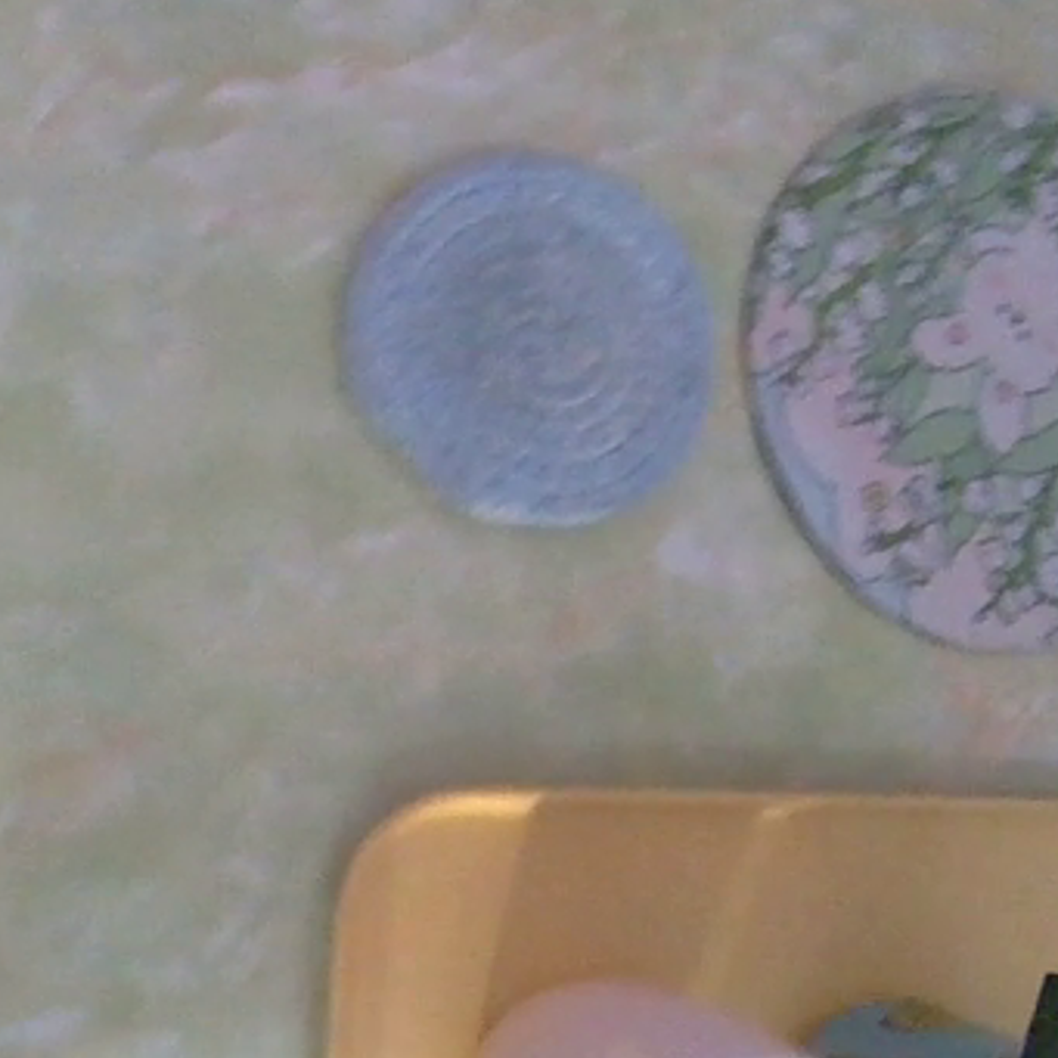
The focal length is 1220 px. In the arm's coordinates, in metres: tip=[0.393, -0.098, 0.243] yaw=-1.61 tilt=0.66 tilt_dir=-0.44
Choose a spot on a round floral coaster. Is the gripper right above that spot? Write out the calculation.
Round floral coaster: pixel (978, 349)
Going straight down, the gripper lands at: (179, 761)
Gap right in the image ≈ 0.247 m
Gap up in the image ≈ 0.129 m
Image right, in the arm's axes = (cos(yaw), sin(yaw)) = (cos(-1.61), sin(-1.61)) = (-0.039, -0.999)
Image up, in the arm's axes = (-sin(yaw), cos(yaw)) = (0.999, -0.039)
Move = gap right × image right + gap up × image up = 0.247 × (-0.039, -0.999) + 0.129 × (0.999, -0.039) = (0.119, -0.252) m
Goal = tip + move = (0.393, -0.098) + (0.119, -0.252) = (0.512, -0.350) m
Distance to move = √(0.119² + (-0.252)²) = 0.279 m
Lined up (within 0.02 m)? 0.279 ≥ 0.02, so no
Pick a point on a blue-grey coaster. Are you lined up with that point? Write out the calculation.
Blue-grey coaster: pixel (529, 318)
Going straight down, the gripper lands at: (179, 761)
Gap right in the image ≈ 0.092 m
Gap up in the image ≈ 0.122 m
Image right, in the arm's axes = (cos(yaw), sin(yaw)) = (cos(-1.61), sin(-1.61)) = (-0.039, -0.999)
Image up, in the arm's axes = (-sin(yaw), cos(yaw)) = (0.999, -0.039)
Move = gap right × image right + gap up × image up = 0.092 × (-0.039, -0.999) + 0.122 × (0.999, -0.039) = (0.118, -0.097) m
Goal = tip + move = (0.393, -0.098) + (0.118, -0.097) = (0.511, -0.195) m
Distance to move = √(0.118² + (-0.097)²) = 0.153 m
Lined up (within 0.02 m)? 0.153 ≥ 0.02, so no
